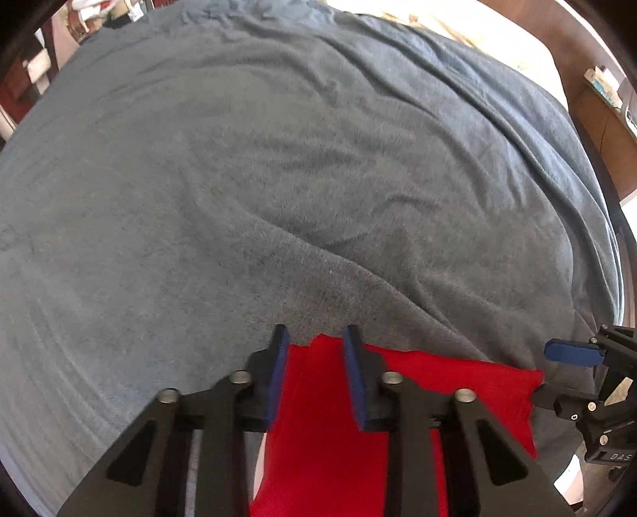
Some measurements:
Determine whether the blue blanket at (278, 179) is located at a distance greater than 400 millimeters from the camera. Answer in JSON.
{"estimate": false}
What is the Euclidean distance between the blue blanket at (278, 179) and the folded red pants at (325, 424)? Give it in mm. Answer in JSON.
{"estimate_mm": 166}
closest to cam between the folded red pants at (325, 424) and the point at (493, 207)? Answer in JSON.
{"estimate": "folded red pants at (325, 424)"}
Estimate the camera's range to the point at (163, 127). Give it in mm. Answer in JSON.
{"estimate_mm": 190}
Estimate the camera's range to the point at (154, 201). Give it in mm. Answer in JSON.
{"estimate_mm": 163}
